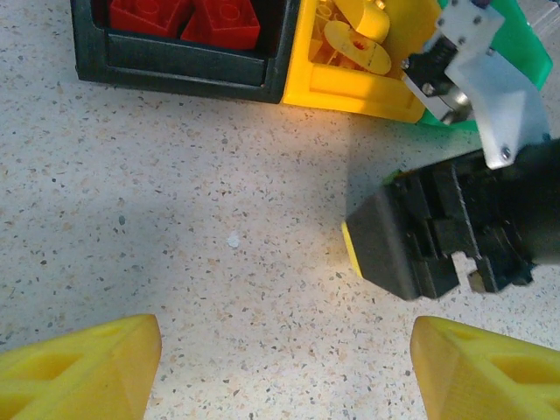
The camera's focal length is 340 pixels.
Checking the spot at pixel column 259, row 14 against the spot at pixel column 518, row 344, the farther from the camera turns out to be the spot at pixel column 259, row 14.
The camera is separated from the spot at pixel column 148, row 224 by 192 mm.
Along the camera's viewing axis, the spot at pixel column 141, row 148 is 209 mm out.
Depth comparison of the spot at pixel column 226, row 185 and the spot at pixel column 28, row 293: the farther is the spot at pixel column 226, row 185.
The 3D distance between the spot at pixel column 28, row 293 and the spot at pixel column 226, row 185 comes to 118 mm.
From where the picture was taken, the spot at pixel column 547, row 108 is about 431 mm away.
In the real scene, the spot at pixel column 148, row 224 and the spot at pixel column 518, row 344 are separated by 175 mm, point to point.
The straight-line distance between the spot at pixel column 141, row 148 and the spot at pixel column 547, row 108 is 490 mm.
